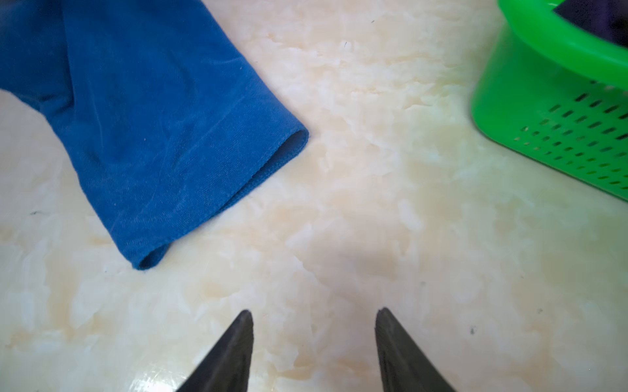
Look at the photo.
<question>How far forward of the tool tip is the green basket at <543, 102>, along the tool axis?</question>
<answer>0.083 metres from the fingertips.</answer>
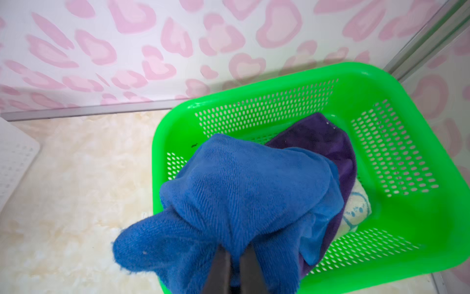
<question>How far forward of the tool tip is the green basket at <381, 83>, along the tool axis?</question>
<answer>0.197 metres from the fingertips.</answer>
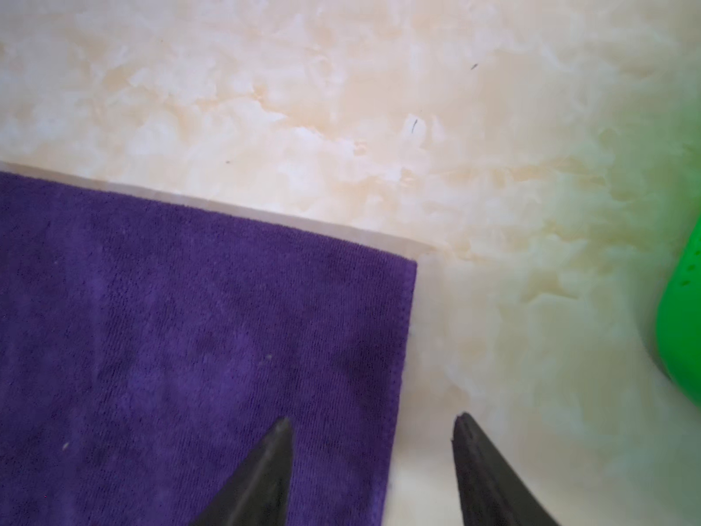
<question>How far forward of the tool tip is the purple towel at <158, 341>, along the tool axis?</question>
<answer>0.047 metres from the fingertips.</answer>
